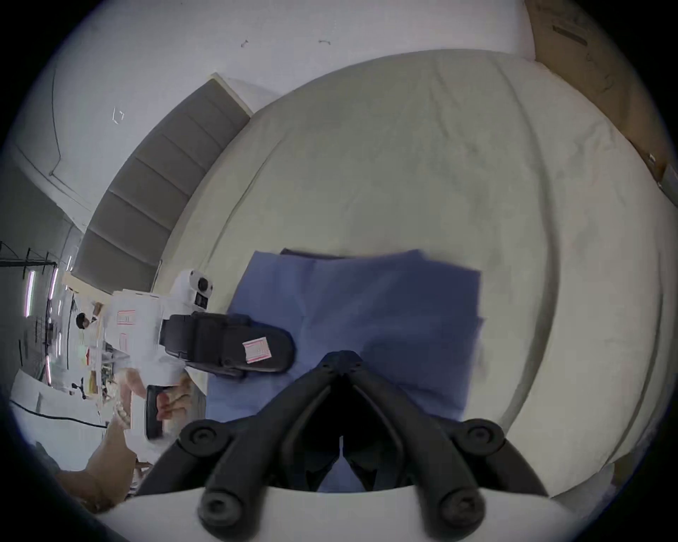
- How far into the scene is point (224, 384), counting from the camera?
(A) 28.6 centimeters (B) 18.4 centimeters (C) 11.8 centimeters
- B
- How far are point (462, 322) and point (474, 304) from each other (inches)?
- 0.7 inches
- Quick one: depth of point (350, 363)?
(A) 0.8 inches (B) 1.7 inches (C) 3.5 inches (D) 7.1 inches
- C
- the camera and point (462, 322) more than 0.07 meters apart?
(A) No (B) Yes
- B
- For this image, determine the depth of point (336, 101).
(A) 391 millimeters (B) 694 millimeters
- A
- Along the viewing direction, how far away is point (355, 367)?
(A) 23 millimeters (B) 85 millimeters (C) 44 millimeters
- B
